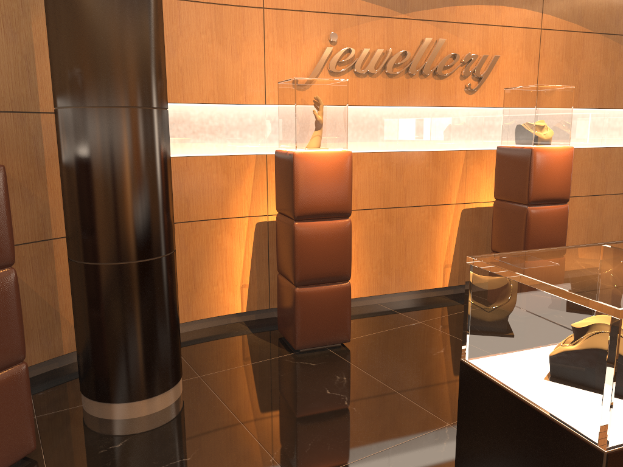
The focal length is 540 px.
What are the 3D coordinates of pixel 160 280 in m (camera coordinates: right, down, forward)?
(-0.87, 0.27, 3.12)

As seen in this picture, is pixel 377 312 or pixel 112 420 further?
pixel 377 312

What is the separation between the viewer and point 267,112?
14.6 ft

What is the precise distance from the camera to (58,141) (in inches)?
116

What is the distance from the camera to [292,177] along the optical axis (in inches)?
149

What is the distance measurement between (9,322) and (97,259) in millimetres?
547

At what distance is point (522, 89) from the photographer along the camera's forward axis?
4550 mm

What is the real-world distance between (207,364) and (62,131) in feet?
6.15

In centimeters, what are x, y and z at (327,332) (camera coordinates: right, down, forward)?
(12, 75, 406)

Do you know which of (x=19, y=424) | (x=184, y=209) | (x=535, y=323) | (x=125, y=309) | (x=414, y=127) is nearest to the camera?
(x=535, y=323)

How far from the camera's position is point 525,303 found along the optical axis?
1589mm

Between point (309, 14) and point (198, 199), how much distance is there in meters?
1.76

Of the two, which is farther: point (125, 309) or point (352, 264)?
point (352, 264)

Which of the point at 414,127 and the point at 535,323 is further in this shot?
the point at 414,127

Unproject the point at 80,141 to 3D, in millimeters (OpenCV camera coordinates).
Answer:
(-1218, -482, 2839)

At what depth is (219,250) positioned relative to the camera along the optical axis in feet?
14.6

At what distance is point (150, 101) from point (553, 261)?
7.20ft

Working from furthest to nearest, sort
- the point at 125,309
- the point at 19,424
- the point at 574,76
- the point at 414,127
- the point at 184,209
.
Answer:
the point at 574,76 > the point at 414,127 > the point at 184,209 > the point at 125,309 > the point at 19,424

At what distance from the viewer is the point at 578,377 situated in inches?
55.9

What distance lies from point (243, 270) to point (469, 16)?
308 centimetres

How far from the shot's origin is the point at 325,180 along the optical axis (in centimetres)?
384

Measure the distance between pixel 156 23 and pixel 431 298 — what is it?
3618 mm

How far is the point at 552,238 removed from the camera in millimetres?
4671
